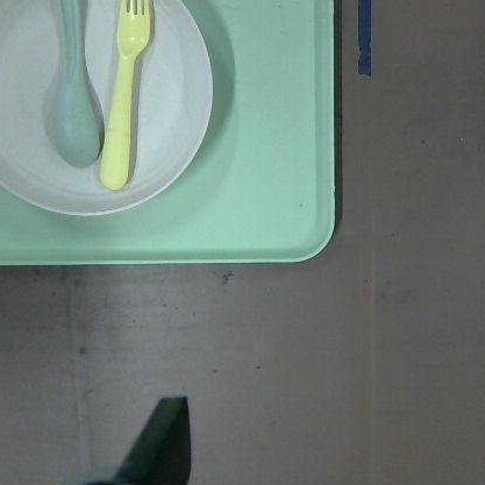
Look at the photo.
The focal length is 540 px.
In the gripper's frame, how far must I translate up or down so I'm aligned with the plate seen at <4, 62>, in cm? In gripper coordinates, the vertical correction needed to align with the plate seen at <4, 62> is 15.2 centimetres up.
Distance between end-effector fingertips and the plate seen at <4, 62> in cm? The gap between the jaw tips and the plate seen at <4, 62> is about 40.8 centimetres.
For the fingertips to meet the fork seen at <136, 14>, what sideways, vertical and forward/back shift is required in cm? To touch the fork seen at <136, 14>, the robot must shift its gripper 14.8 centimetres to the left, 18.7 centimetres up and 27.5 centimetres forward.
